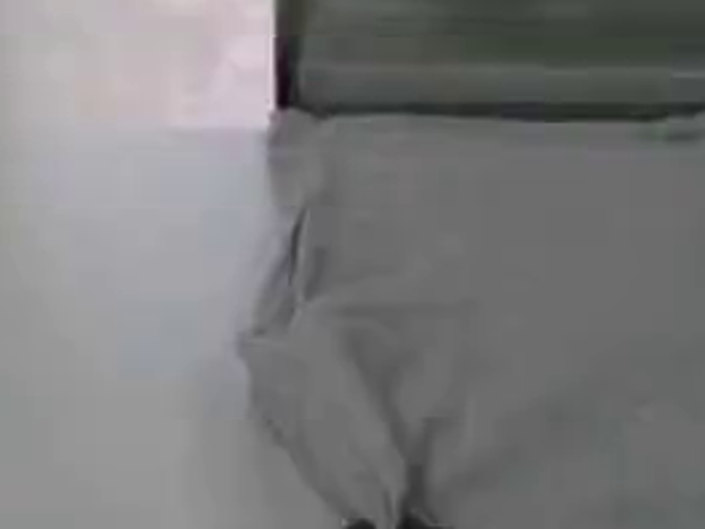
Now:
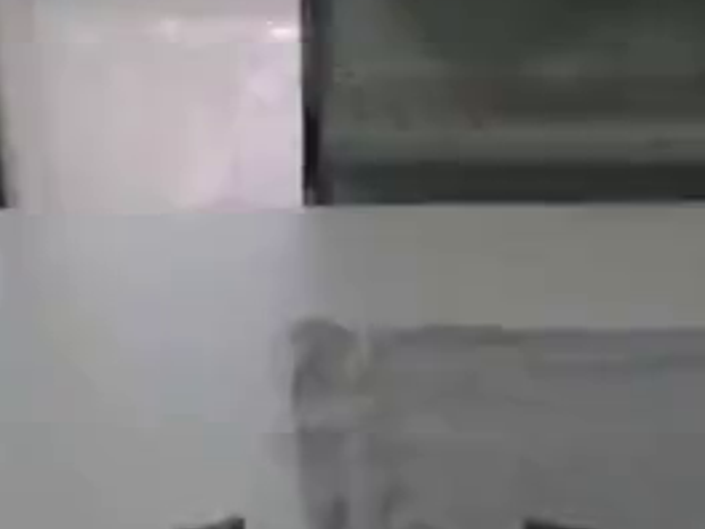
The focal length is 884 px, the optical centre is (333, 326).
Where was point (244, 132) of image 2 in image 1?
[216, 79]
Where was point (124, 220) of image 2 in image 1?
[47, 142]
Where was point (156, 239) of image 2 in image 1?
[83, 162]
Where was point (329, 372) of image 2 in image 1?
[290, 322]
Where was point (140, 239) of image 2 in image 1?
[63, 162]
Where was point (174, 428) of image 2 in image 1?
[64, 397]
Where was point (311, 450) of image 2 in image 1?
[257, 430]
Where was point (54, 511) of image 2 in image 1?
out of view
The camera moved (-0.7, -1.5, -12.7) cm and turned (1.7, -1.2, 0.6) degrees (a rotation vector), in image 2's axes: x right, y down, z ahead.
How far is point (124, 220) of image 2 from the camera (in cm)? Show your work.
Match in image 1: (47, 142)
Lens distortion: small
With the camera's turn undone = (47, 142) rotated by (-1.7, 1.2, -0.6) degrees = (67, 173)
Parallax in x = 67 − 124 = -57 px
Pixels from centre = 67 − 333 = -266 px
Depth = (focal length × move right − pixels from centre × move ahead) ÷ parallax = (884 × (-0.7) − (-266) × (-12.7)) ÷ (-57) = (-618.8 − 3378.2) ÷ (-57) = -3997 ÷ (-57) = 70.1 cm
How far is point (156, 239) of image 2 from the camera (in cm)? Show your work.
Match in image 1: (83, 162)
Lens distortion: small
With the camera's turn undone = (83, 162) rotated by (-1.7, 1.2, -0.6) degrees = (103, 192)
Parallax in x = 103 − 156 = -53 px
Pixels from centre = 103 − 333 = -230 px
Depth = (focal length × move right − pixels from centre × move ahead) ÷ parallax = (884 × (-0.7) − (-230) × (-12.7)) ÷ (-53) = (-618.8 − 2921) ÷ (-53) = -3539.8 ÷ (-53) = 66.8 cm
